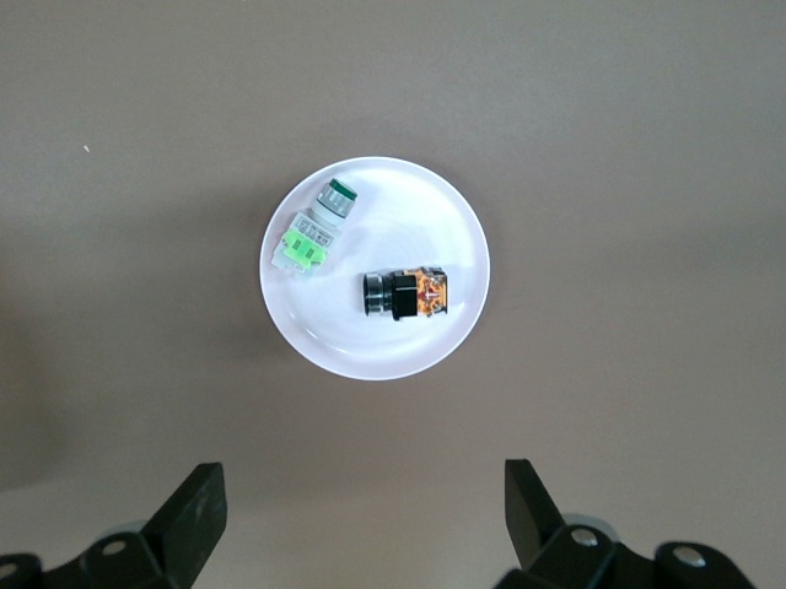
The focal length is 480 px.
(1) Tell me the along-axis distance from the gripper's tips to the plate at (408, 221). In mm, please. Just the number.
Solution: 236
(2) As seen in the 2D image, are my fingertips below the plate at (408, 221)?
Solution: yes
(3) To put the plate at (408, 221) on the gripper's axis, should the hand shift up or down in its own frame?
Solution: up
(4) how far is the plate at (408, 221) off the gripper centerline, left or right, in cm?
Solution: right 2.3
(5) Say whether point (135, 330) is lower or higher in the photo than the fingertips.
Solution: higher
